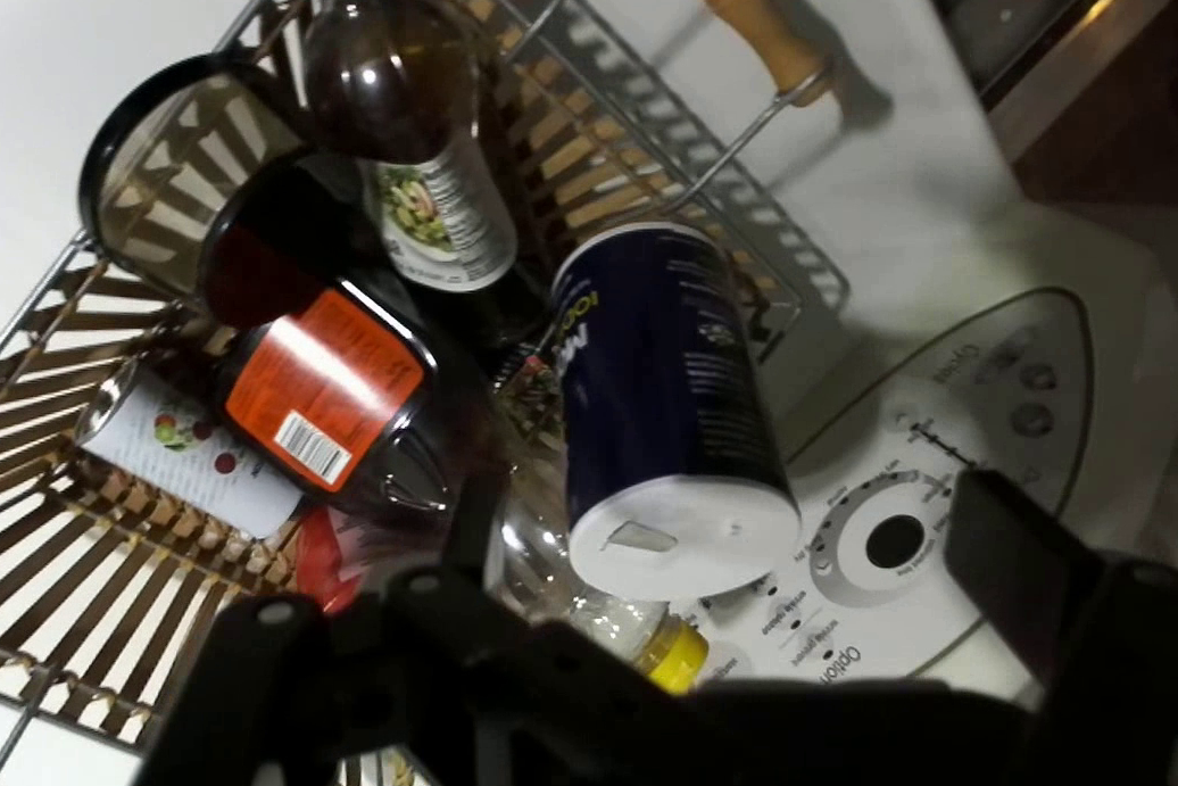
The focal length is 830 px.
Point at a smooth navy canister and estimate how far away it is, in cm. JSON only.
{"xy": [678, 497], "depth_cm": 28.6}
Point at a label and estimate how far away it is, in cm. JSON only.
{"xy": [329, 378], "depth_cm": 34.0}
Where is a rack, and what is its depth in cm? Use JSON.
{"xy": [47, 579], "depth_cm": 36.1}
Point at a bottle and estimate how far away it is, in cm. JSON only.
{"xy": [390, 50], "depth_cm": 28.9}
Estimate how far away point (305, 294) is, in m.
0.33
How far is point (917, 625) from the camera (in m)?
0.43
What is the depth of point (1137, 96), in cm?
136.5
